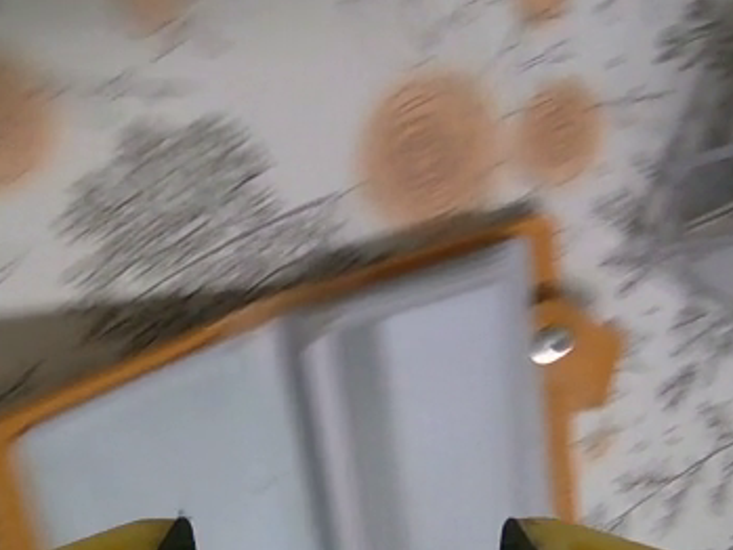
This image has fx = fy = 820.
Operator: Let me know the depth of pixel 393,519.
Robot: 20.5cm
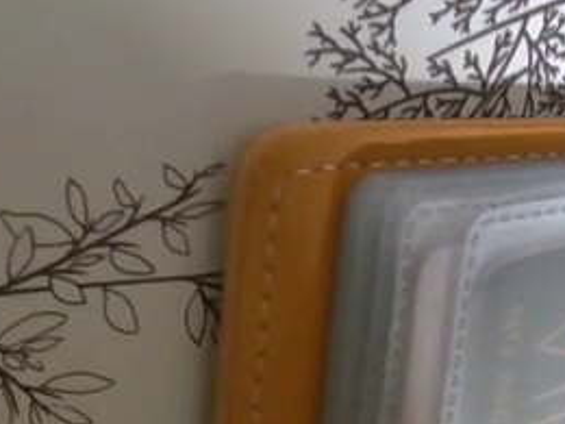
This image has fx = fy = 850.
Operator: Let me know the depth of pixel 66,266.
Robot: 7.4cm
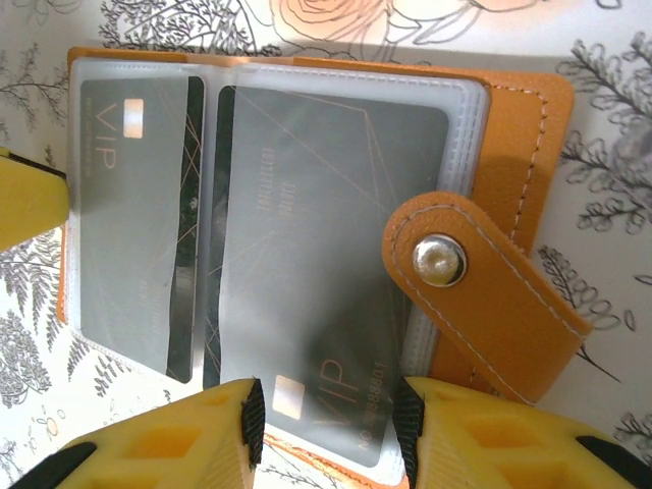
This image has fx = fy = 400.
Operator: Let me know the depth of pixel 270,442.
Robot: 12.0cm
